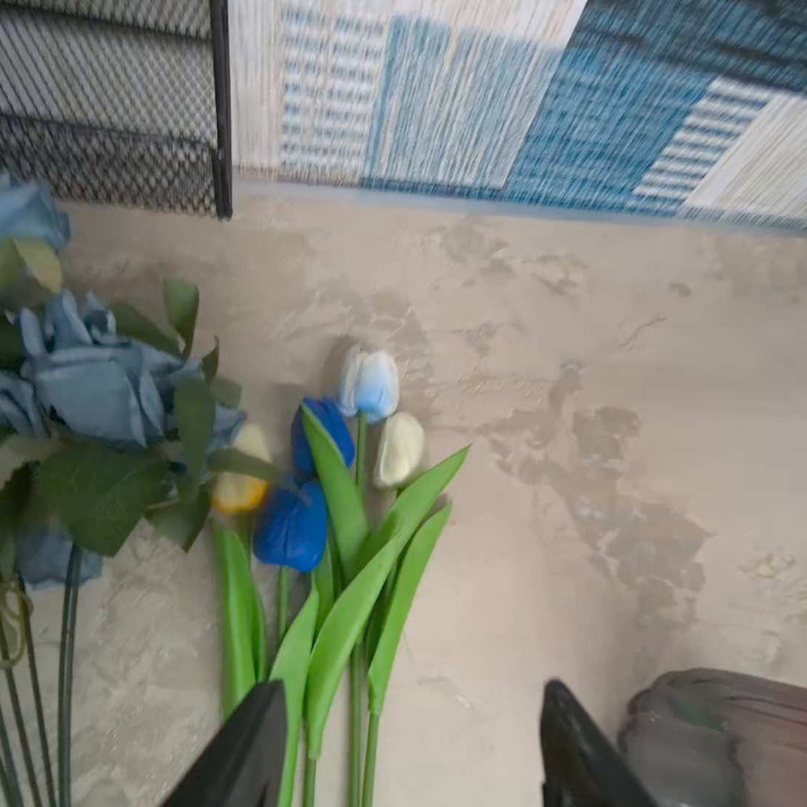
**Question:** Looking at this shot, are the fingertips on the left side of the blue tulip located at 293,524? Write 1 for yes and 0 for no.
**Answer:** 0

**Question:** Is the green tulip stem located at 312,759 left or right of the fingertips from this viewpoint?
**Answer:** left

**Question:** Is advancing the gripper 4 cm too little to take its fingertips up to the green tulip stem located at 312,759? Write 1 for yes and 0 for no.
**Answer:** 1

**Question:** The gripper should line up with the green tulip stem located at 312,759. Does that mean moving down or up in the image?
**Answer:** down

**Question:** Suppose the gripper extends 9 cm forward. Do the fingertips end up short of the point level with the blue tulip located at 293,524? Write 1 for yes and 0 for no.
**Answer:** 1

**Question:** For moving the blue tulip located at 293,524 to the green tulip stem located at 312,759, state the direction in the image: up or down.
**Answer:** down

